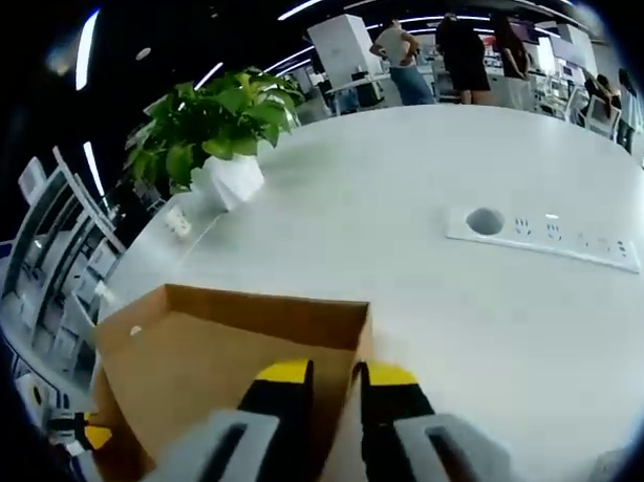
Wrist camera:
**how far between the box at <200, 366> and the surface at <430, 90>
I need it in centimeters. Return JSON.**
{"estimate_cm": 278.3}

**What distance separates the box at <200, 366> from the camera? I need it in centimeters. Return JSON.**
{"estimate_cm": 15.2}

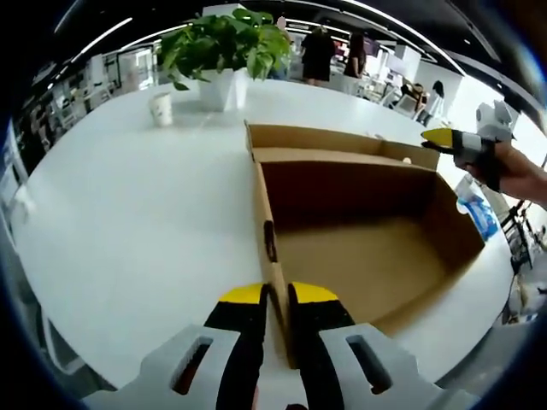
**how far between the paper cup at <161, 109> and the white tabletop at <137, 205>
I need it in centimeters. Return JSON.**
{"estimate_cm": 28.3}

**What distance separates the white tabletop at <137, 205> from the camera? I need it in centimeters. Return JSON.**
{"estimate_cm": 20.9}

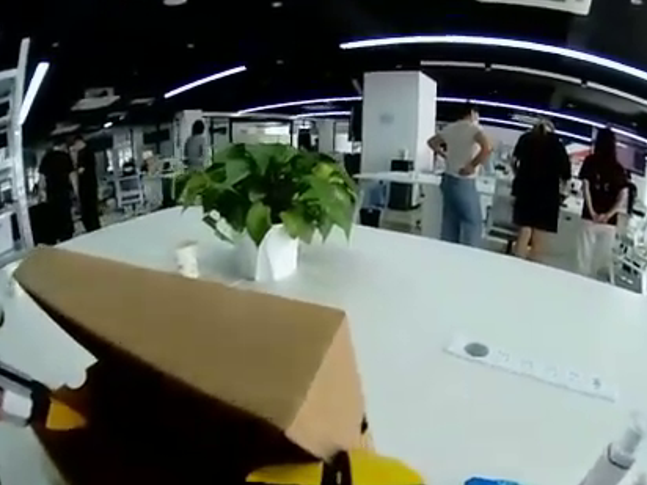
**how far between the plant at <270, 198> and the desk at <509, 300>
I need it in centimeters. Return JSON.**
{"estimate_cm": 53.3}

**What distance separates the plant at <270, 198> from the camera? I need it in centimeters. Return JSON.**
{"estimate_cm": 62.1}

